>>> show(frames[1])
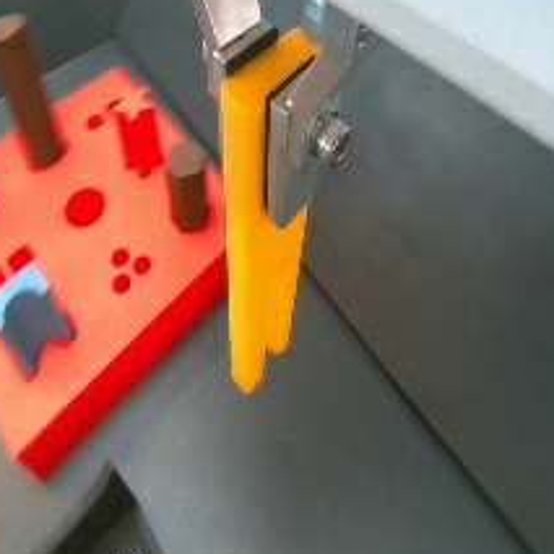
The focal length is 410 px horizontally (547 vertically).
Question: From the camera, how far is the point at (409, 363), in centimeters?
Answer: 34.5

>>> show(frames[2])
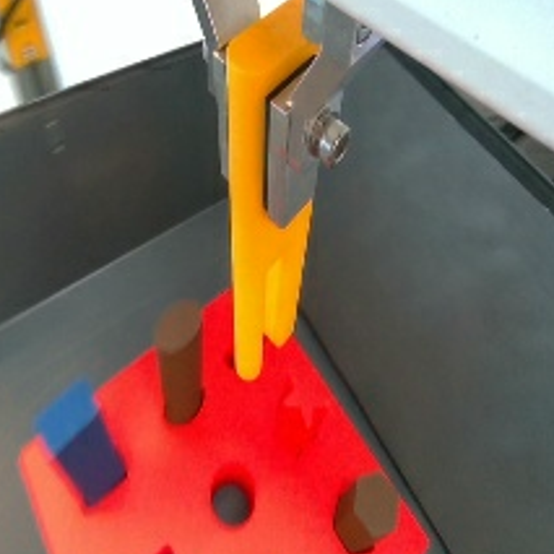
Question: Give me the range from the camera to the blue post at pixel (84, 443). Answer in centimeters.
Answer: 23.3

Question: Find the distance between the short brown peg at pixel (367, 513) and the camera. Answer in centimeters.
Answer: 27.7

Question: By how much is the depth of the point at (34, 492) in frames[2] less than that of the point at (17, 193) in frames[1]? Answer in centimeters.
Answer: 5.9

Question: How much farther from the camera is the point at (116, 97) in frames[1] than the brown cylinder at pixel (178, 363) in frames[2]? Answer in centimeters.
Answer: 15.4

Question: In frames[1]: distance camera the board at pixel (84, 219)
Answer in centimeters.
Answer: 37.4

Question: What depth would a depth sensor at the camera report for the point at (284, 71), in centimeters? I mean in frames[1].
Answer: 12.5

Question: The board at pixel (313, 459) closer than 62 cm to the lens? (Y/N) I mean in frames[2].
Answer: Y

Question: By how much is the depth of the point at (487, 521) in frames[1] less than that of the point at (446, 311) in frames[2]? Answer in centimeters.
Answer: 5.5

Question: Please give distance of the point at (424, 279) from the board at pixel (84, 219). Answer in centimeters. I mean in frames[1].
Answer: 30.8

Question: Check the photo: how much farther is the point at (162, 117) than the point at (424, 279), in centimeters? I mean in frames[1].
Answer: 6.8

